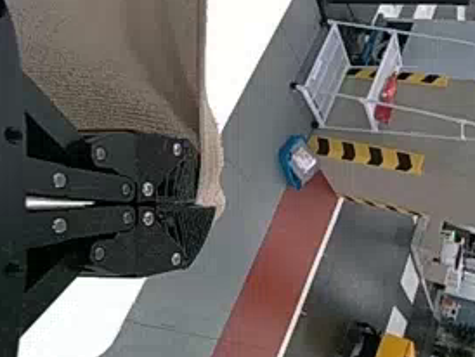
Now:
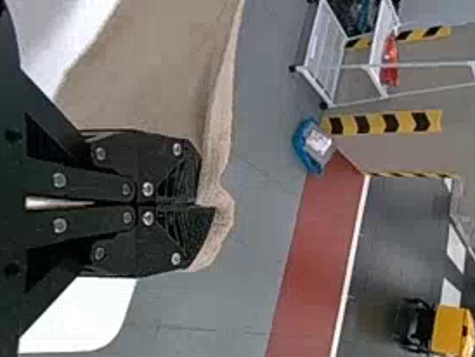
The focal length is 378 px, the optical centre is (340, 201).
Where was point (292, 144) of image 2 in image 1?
[278, 157]
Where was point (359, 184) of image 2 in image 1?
[333, 205]
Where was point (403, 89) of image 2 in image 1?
[393, 128]
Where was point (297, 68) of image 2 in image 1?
[297, 86]
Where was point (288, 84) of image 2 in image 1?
[286, 99]
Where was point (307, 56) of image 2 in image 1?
[310, 77]
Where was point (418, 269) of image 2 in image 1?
[372, 294]
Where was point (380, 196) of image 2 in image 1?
[349, 218]
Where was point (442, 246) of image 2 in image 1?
[398, 275]
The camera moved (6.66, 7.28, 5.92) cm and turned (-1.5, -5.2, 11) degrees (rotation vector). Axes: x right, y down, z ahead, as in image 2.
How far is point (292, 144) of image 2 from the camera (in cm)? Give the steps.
Same point in image 1: (278, 157)
Lens distortion: small
With the camera's turn undone = (278, 157) rotated by (1.5, 5.2, -11) degrees = (304, 157)
Shift in y = 157 - 144 = 13 px
Pixels from centre = 157 - 201 = -44 px
Depth = (focal length * move down - pixels from centre * move ahead) / shift = (378 * 7.28 - (-44) * 5.92) / 13 = (2751.84 - (-260.48)) / 13 = 3012.32 / 13 = 231.7 cm
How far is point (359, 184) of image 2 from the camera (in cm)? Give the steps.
Same point in image 1: (333, 205)
Lens distortion: small
With the camera's turn undone = (333, 205) rotated by (1.5, 5.2, -11) degrees = (367, 193)
Shift in y = 193 - 184 = 9 px, too small to triangulate
Depth by eye ≈ 316.6 cm
